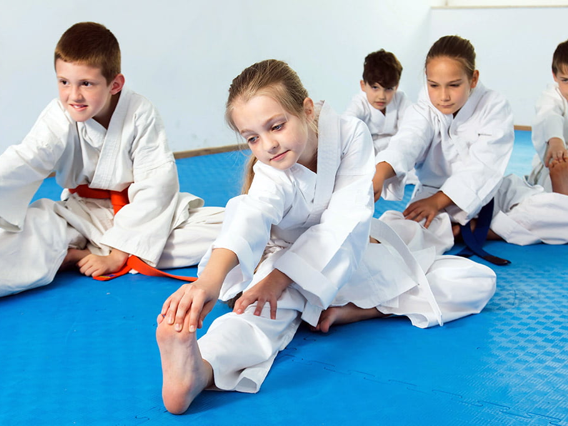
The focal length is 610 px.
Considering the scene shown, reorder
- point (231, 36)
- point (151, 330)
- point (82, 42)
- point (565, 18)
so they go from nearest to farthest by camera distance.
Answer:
point (151, 330) → point (82, 42) → point (231, 36) → point (565, 18)

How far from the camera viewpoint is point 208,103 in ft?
16.1

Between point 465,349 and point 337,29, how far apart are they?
4.93 m

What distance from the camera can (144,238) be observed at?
221cm

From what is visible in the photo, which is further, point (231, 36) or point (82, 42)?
point (231, 36)

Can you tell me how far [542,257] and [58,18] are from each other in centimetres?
315

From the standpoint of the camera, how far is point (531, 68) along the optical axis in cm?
613

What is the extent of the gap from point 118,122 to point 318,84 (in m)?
3.93

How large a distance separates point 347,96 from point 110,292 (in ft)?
15.6

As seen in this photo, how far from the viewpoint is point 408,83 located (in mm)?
6995

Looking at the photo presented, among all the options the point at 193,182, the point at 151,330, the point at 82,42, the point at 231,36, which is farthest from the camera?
the point at 231,36

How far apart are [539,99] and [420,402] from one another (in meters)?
2.28

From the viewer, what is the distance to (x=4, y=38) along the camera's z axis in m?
3.62

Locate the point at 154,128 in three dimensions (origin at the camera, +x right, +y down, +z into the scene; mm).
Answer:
(-493, -320, 2319)

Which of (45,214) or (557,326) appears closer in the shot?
(557,326)

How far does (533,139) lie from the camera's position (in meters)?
3.08

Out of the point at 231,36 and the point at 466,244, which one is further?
the point at 231,36

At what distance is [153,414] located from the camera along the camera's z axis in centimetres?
130

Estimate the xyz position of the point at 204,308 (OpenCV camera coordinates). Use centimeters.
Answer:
(-16, 19, 121)

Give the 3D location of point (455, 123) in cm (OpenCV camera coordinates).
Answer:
(71, -37, 257)

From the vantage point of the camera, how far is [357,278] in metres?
1.75

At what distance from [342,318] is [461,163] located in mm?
1079

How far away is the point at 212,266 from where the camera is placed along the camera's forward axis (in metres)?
1.31
